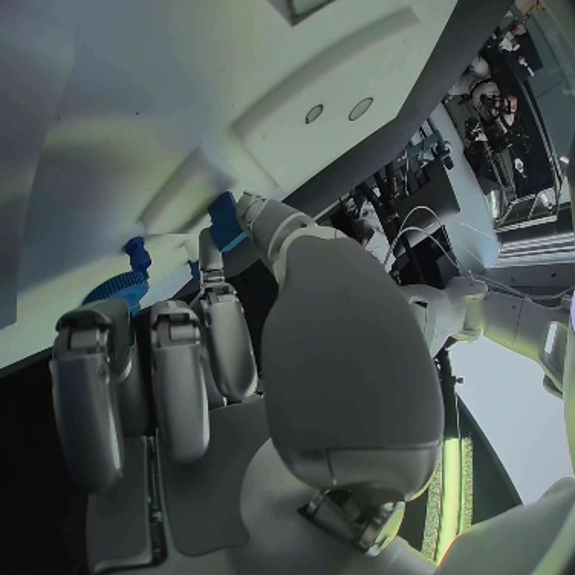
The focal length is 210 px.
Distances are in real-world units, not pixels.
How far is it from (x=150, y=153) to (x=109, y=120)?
25mm

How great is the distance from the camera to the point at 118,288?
0.407 feet

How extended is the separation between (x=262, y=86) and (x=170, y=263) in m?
0.165

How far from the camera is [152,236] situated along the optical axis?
0.393ft

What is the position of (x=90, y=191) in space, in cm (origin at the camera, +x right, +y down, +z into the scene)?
(-7.7, -3.1, 5.4)

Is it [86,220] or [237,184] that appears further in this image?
[237,184]

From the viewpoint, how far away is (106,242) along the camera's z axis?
0.284ft

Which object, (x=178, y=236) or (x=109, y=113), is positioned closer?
(x=109, y=113)

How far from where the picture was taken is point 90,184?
52 mm

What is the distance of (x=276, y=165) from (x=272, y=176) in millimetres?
12

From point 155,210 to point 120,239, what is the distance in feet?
0.098

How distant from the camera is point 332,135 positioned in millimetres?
146

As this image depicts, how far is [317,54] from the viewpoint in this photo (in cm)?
7.2

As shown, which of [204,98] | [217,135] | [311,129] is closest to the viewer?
[204,98]

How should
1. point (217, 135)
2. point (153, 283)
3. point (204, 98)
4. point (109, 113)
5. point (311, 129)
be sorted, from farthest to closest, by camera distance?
point (153, 283), point (311, 129), point (217, 135), point (204, 98), point (109, 113)

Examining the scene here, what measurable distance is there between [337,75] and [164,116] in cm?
8.2

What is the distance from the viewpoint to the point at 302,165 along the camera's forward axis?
0.168m

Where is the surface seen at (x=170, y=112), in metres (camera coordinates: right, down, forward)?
(-0.040, -0.051, 0.056)

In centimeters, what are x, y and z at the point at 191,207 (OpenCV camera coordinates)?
(-5.6, -3.9, 11.1)

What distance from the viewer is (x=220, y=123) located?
79 mm

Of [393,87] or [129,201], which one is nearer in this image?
[129,201]

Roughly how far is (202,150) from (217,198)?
1.54 inches

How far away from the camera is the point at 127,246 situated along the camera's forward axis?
10.6 centimetres
